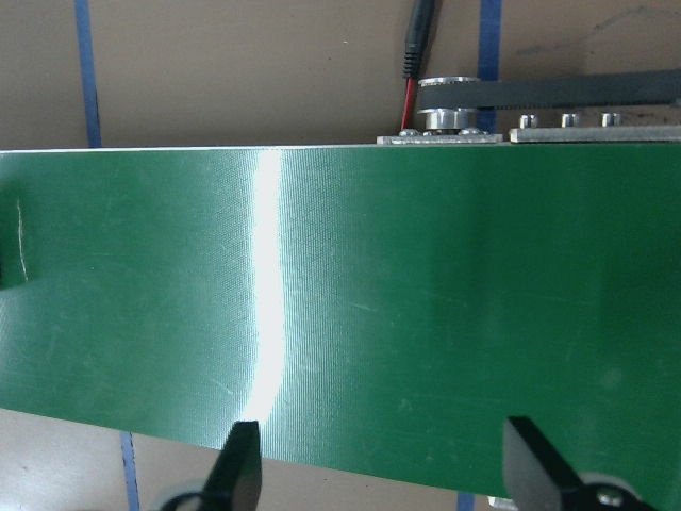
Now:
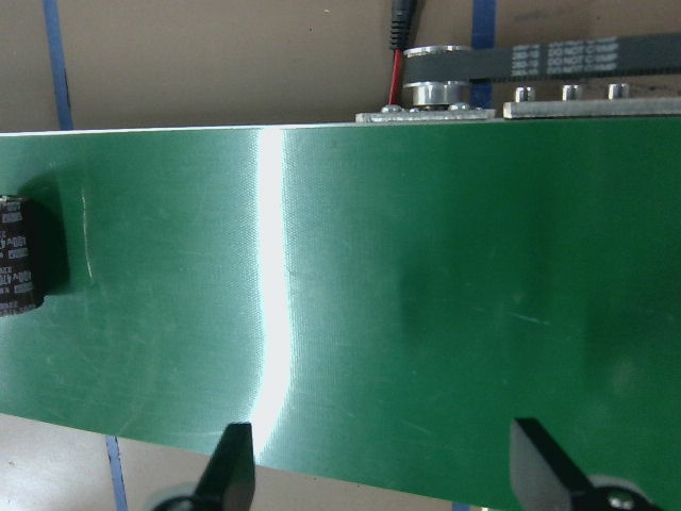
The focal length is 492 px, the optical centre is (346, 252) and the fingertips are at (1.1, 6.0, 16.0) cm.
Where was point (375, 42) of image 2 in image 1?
[388, 70]
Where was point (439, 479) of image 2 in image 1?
[439, 470]
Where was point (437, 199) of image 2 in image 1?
[448, 213]
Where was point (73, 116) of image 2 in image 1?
[102, 134]
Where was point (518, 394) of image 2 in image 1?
[514, 390]
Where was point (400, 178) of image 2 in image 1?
[413, 194]
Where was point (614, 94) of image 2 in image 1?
[607, 122]
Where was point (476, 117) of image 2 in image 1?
[485, 141]
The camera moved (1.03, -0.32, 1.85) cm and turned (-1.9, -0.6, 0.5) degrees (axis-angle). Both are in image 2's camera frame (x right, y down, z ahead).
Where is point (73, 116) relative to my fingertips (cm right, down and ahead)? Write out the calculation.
Same point in image 1: (102, 134)
Lens distortion: small
Corrected for the turn = (102, 134) rotated by (1.9, 0.6, -0.5) degrees = (105, 119)
Shift in x = 105 - 73 = 32 px
Pixels from centre = 105 - 346 = -241 px
Depth = (focal length * move right - pixels from centre * move ahead) / shift = (492 * 1.03 - (-241) * 1.85) / 32 = (506.76 - (-445.85)) / 32 = 952.61 / 32 = 29.8 cm
Right of the camera = (x - centre x) * depth / focal length = (73 - 346) * 29.8 / 492 = -16.5 cm
Down from the camera = (y - centre y) * depth / focal length = (116 - 252) * 29.8 / 492 = -8.2 cm
Offset = (right, down, depth) - fingertips = (-16.5, -8.2, 29.8) - (1.1, 6.0, 16.0) = (-17.6, -14.2, 13.8) cm
Is that point where the fingertips would close? no
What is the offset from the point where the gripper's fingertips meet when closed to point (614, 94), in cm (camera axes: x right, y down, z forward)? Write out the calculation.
Same point in image 1: (607, 122)
Lens distortion: small
Corrected for the turn = (607, 122) rotated by (1.9, 0.6, -0.5) degrees = (615, 101)
Shift in y = 101 - 94 = 7 px, too small to triangulate
Depth ≈ 15.9 cm
Right of the camera = (x - centre x) * depth / focal length = (614 - 346) * 15.9 / 492 = 8.7 cm
Down from the camera = (y - centre y) * depth / focal length = (94 - 252) * 15.9 / 492 = -5.1 cm
Offset = (right, down, depth) - fingertips = (8.7, -5.1, 15.9) - (1.1, 6.0, 16.0) = (7.6, -11.1, -0.1) cm
Is that point where the fingertips would close? no
